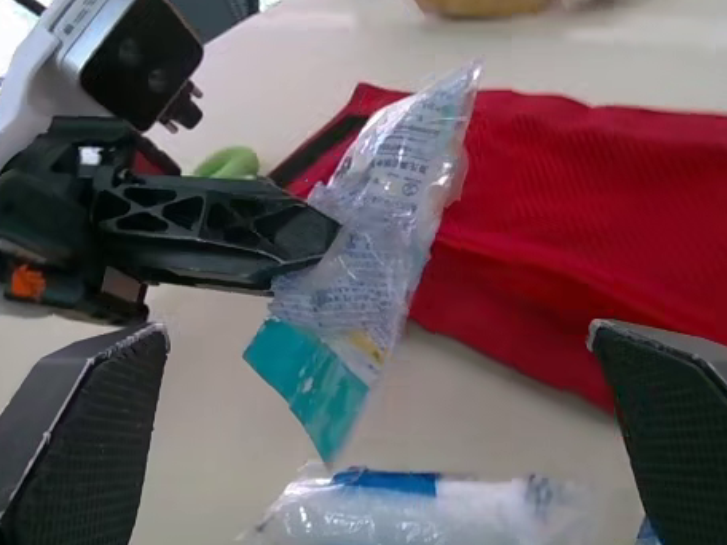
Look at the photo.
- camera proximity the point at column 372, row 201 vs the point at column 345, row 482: the point at column 372, row 201
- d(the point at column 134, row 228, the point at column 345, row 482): 11.0 centimetres
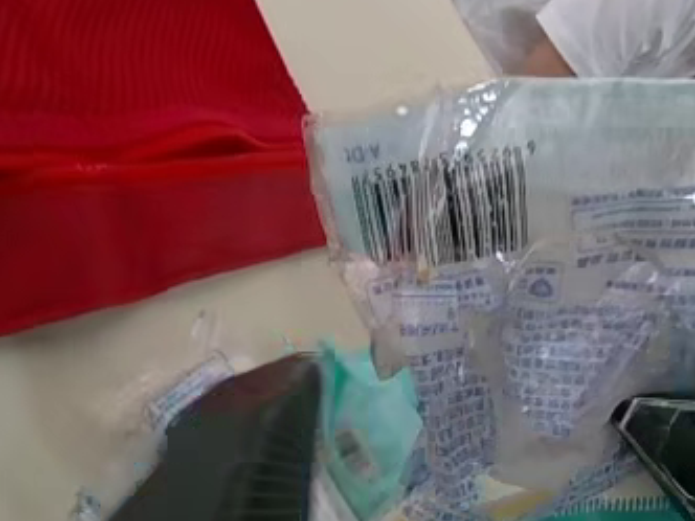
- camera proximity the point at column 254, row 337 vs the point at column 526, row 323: the point at column 526, row 323
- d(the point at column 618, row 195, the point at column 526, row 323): 2.4 centimetres
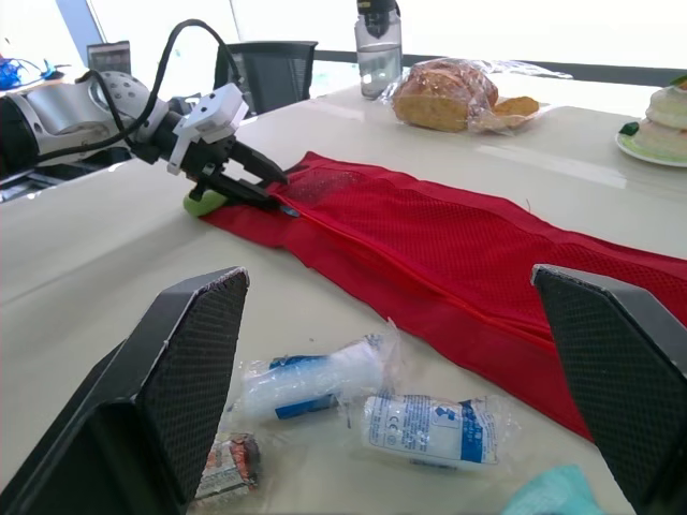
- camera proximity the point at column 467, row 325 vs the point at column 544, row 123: the point at column 467, row 325
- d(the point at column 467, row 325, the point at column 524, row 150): 32.5 centimetres
